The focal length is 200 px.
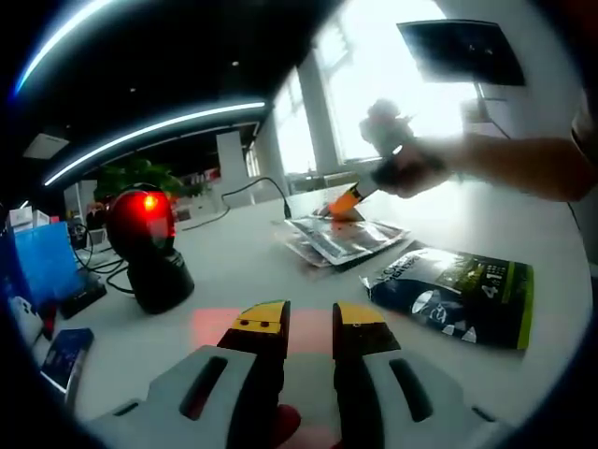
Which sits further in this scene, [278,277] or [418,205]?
[418,205]

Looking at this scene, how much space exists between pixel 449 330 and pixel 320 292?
0.131 m

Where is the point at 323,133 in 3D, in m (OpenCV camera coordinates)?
(0.251, -1.141, 2.507)

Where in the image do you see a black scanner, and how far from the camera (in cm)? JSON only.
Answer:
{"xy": [147, 245], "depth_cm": 16.2}

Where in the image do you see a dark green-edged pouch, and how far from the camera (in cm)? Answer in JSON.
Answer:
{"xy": [458, 295], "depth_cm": 11.1}

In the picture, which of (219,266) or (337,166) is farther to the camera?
(337,166)

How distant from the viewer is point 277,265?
0.949ft

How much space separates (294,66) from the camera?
8.330 ft

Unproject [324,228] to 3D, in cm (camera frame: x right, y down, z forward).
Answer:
(3.1, 1.8, 31.8)

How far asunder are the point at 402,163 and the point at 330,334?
240 millimetres

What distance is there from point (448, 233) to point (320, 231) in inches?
7.98

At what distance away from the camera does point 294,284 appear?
0.715 feet

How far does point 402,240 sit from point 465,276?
0.137 meters

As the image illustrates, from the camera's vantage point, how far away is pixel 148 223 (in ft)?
0.540

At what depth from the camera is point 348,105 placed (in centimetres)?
188.2

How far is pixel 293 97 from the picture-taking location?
294.7cm

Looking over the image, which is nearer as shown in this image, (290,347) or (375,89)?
(290,347)

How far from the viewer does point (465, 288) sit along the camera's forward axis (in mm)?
113

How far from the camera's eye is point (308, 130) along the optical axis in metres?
2.821
